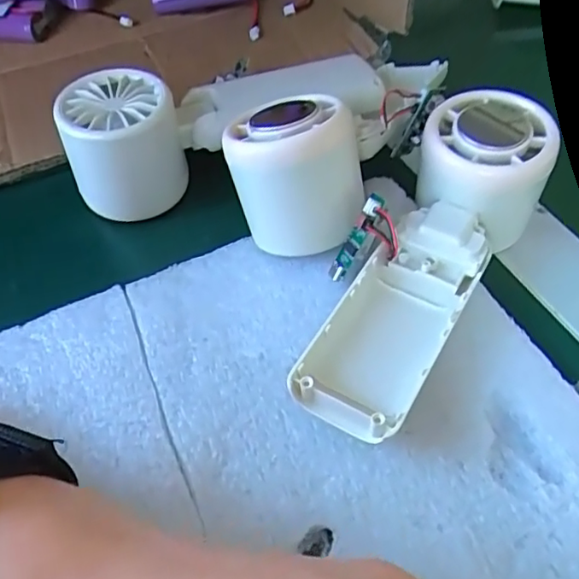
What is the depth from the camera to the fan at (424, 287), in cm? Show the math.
Opposite edges: (522, 95), (339, 430)
Real size parallel to the image plane ≈ 15.7 cm
Apparent size = √((522 − 339)² + (430 − 95)²) = 382 px
Focal length ≈ 580 px
Depth = focal length × real size / apparent size = 580 × 15.7 / 382 = 23.8 cm
